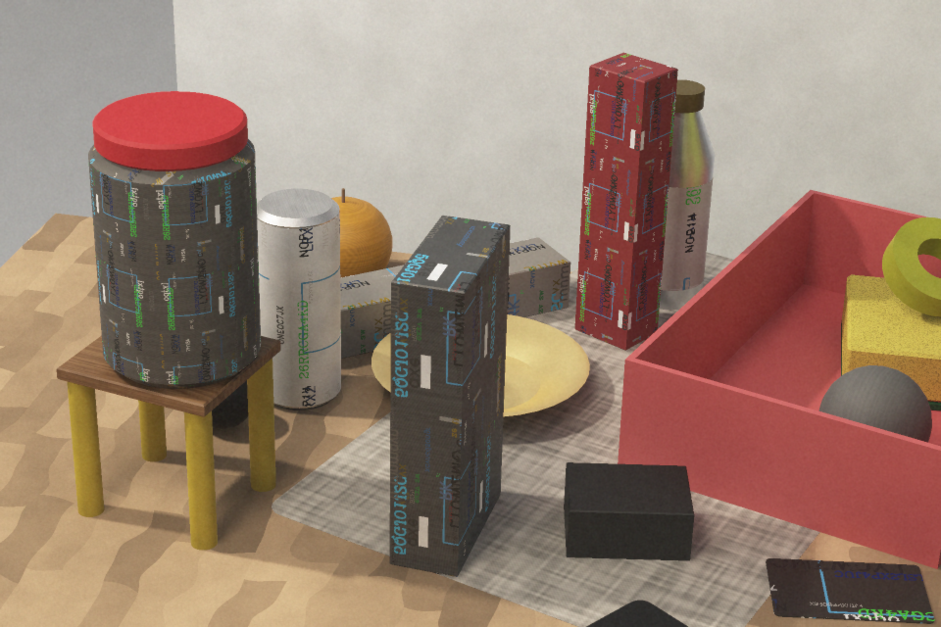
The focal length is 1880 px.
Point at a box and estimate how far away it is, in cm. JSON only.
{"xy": [627, 511], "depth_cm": 104.1}
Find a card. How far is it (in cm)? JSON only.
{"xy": [848, 591], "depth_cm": 103.2}
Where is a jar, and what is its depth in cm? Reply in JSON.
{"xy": [175, 238], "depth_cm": 97.4}
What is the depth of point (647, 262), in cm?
125.8
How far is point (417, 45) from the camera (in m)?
1.66
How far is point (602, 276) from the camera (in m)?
1.27
